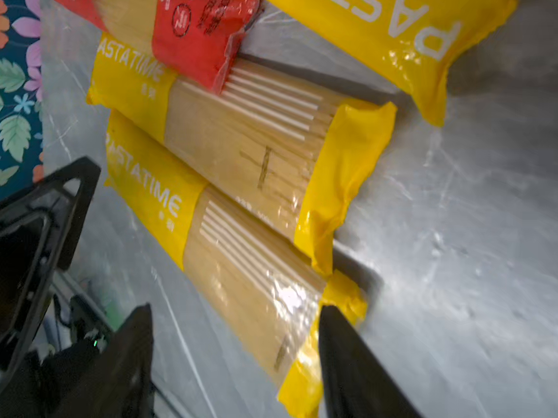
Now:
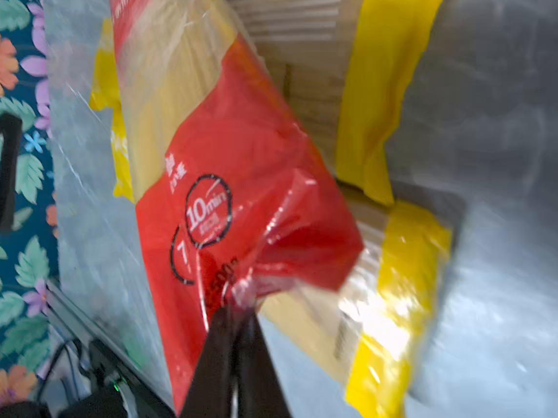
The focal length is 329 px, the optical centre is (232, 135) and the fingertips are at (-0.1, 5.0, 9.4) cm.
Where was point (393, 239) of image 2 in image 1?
[326, 301]
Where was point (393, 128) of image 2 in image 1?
[340, 222]
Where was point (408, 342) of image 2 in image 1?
[324, 373]
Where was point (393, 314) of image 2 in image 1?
[317, 353]
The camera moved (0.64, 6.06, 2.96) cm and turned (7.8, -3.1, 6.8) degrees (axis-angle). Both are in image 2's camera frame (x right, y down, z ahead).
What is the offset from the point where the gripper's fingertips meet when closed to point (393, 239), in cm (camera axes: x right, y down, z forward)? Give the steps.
Same point in image 1: (326, 301)
Lens distortion: small
With the camera's turn undone = (326, 301) rotated by (-7.8, 3.1, -6.8) degrees = (378, 351)
Parallax in y = 351 − 239 = 112 px
Pixels from centre = 351 − 135 = 216 px
Depth = (focal length × move down − pixels from centre × move ahead) / parallax = (329 × 6.06 − 216 × 2.96) / 112 = (1993.74 − 639.36) / 112 = 1354.38 / 112 = 12.1 cm
Right of the camera ≈ 5.9 cm
Down from the camera ≈ 3.6 cm
Offset = (right, down, depth) − fingertips = (5.9, 3.6, 12.1) − (-0.1, 5.0, 9.4) = (6.0, -1.4, 2.7) cm
Between the fingers? no
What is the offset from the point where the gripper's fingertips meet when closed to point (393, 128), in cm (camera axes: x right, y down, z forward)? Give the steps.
Same point in image 1: (340, 222)
Lens distortion: small
With the camera's turn undone = (340, 222) rotated by (-7.8, 3.1, -6.8) degrees = (379, 259)
Parallax in y = 259 − 128 = 131 px
Pixels from centre = 259 − 135 = 124 px
Depth = (focal length × move down − pixels from centre × move ahead) / parallax = (329 × 6.06 − 124 × 2.96) / 131 = (1993.74 − 367.04) / 131 = 1626.7 / 131 = 12.4 cm
Right of the camera = (x − centre x) × depth / focal length = (393 − 232) × 12.4 / 329 = 6.1 cm
Down from the camera = (y − centre y) × depth / focal length = (128 − 135) × 12.4 / 329 = -0.3 cm
Offset = (right, down, depth) − fingertips = (6.1, -0.3, 12.4) − (-0.1, 5.0, 9.4) = (6.2, -5.3, 3.0) cm
Between the fingers? no
